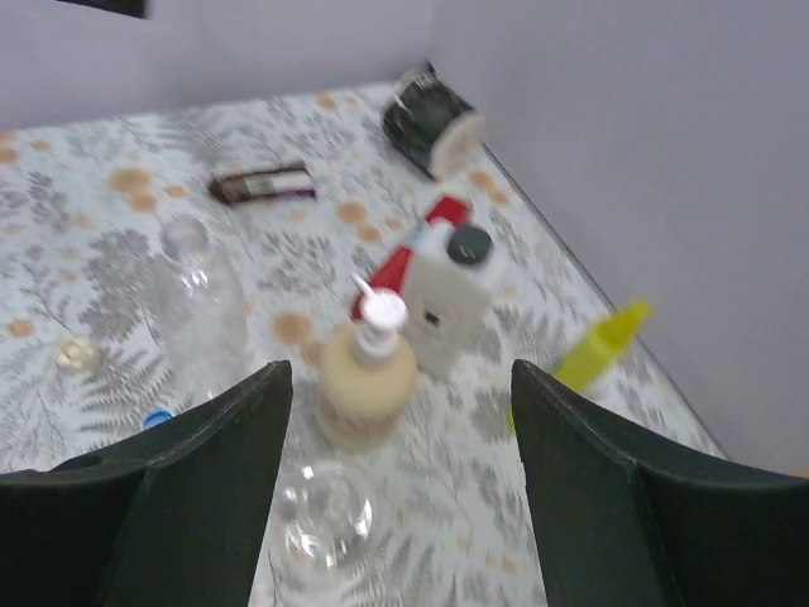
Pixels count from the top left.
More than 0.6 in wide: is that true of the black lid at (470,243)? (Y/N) Y.
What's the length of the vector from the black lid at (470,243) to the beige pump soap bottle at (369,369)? 5 in.
